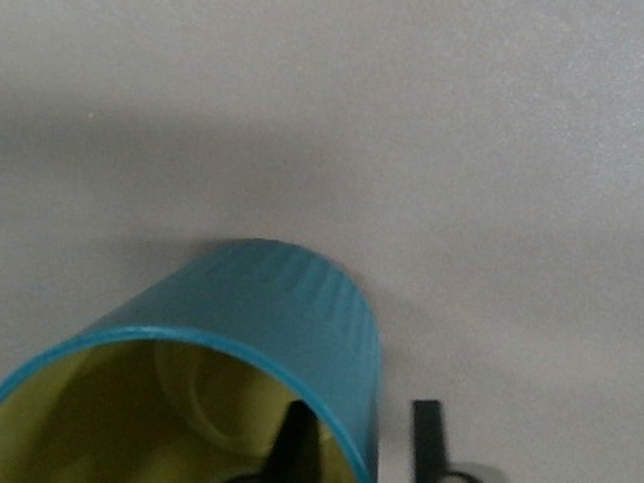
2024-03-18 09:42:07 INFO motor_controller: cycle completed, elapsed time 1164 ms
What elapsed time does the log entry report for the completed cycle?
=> The log entry reports an elapsed time of 1164 ms.
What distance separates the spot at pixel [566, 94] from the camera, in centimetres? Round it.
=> 19
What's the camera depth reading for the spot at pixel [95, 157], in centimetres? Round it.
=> 21
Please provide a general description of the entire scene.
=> A cup-like object with a blue exterior and a yellow interior rests on a plain greyish surface, with its open end facing the camera. The dark fingers of a gripper are visible at the lower edge of the image, one of them in front of the opening. Soft shadows fall across the otherwise empty surface.
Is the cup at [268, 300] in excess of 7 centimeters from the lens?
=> Yes.
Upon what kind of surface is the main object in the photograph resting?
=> On a plain greyish surface.
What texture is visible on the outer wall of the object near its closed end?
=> The outer wall has a series of ridges near its closed end.
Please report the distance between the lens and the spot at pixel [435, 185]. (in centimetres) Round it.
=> 20
